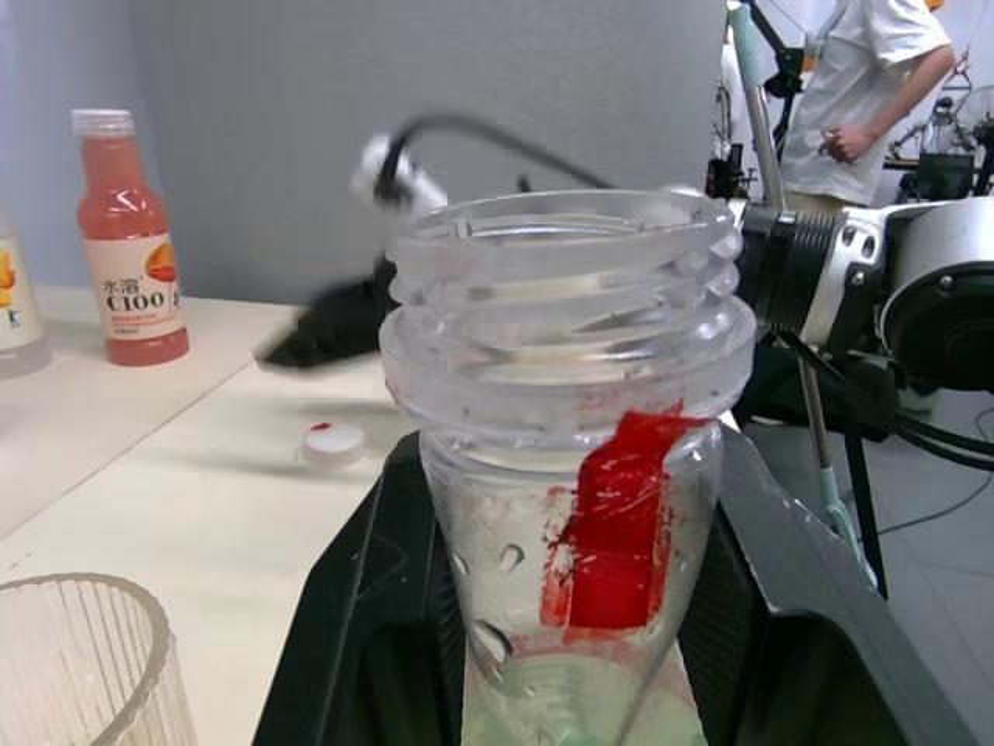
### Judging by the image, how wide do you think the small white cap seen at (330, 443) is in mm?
Maybe 36 mm.

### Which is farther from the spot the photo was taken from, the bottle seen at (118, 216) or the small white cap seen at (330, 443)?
That would be the bottle.

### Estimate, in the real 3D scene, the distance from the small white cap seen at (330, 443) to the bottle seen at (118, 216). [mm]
276 mm

